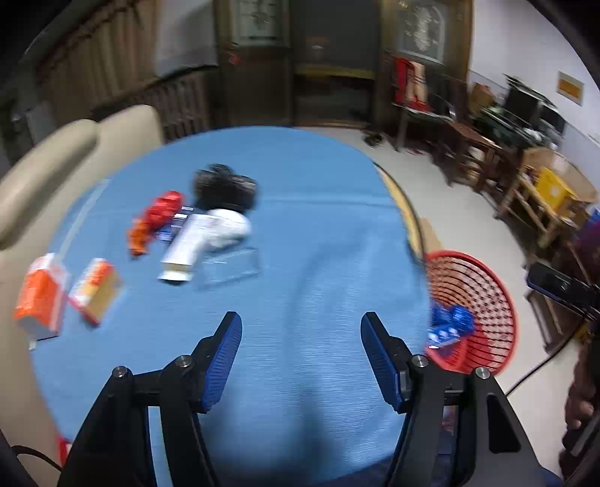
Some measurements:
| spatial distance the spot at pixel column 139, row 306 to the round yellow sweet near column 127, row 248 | No round yellow sweet visible |
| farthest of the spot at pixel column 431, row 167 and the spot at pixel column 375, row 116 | The spot at pixel column 375, row 116 |
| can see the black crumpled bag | True |
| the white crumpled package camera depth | 29.6 centimetres |
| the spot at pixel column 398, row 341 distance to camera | 8.5 centimetres |
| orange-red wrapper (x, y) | column 154, row 221 |
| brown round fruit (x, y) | Brown round fruit not found |
